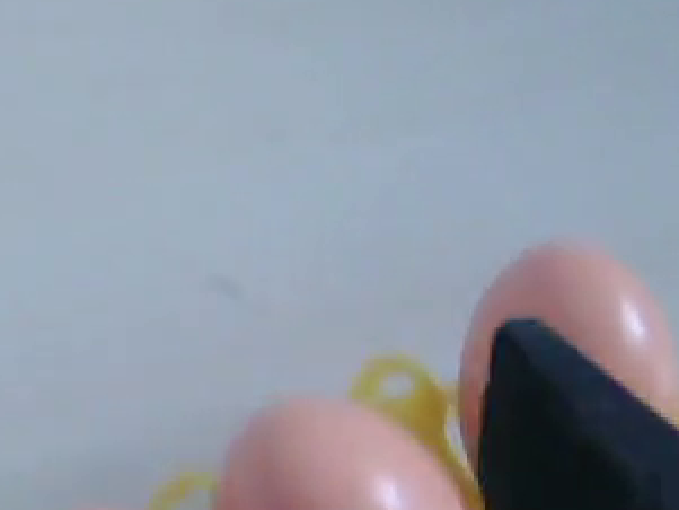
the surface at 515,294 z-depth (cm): 24
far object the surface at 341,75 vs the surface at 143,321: surface at 341,75
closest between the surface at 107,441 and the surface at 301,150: surface at 107,441
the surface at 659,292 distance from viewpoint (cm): 33
